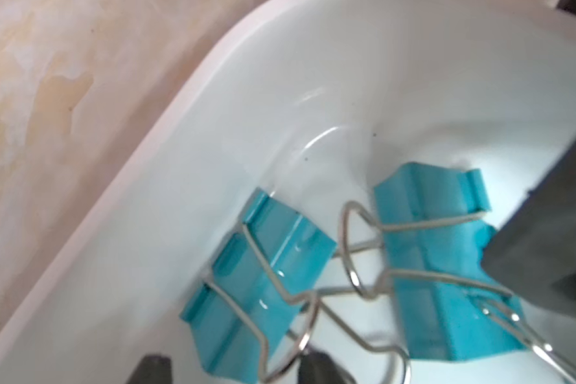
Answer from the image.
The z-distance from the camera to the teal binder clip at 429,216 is 13.2 centimetres.
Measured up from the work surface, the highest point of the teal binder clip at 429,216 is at 1.9 centimetres.
